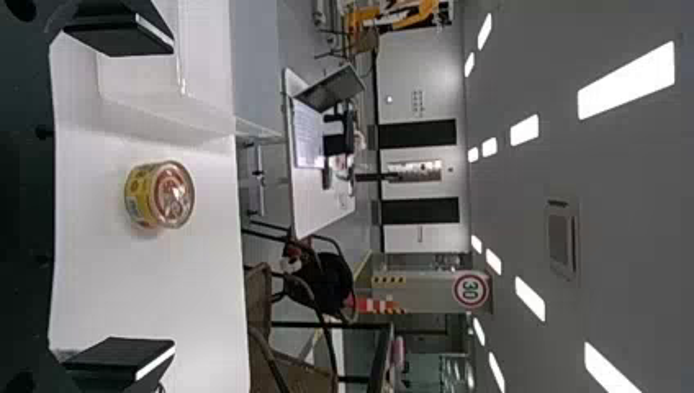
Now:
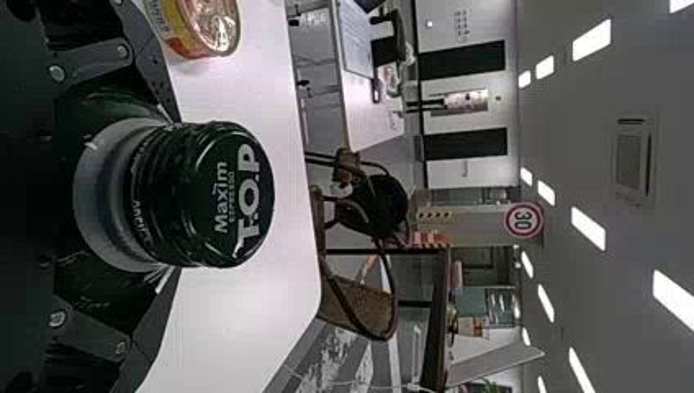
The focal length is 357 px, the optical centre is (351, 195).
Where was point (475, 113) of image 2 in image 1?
[429, 182]
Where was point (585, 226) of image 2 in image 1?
[527, 297]
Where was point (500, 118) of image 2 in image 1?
[452, 188]
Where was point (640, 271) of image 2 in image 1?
[574, 343]
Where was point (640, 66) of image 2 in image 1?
[563, 157]
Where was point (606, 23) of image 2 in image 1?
[535, 118]
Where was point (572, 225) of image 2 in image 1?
[516, 295]
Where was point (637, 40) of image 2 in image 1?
[559, 135]
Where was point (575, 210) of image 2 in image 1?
[519, 280]
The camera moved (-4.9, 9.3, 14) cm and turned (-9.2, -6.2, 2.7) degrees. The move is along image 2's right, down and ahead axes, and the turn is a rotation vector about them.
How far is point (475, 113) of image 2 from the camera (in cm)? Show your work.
In image 1: (429, 182)
Lens distortion: small
Without the rotation = (429, 182) rotated by (9.2, 6.2, -2.7) degrees = (471, 118)
Disparity in y = 118 - 113 = 5 px, too small to triangulate
Depth ≈ 694.2 cm
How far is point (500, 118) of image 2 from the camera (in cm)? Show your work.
In image 1: (452, 188)
Lens distortion: small
Without the rotation = (452, 188) rotated by (9.2, 6.2, -2.7) degrees = (496, 123)
Disparity in y = 123 - 118 = 5 px, too small to triangulate
Depth ≈ 684.4 cm
